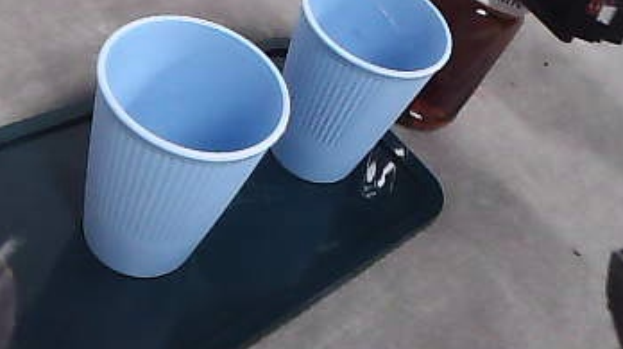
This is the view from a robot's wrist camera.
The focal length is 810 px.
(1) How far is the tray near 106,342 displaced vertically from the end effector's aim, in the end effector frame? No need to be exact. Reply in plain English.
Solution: In the wrist view, the vertical jog that puts the tool tip in line with the tray near 106,342 is 0.17 m down.
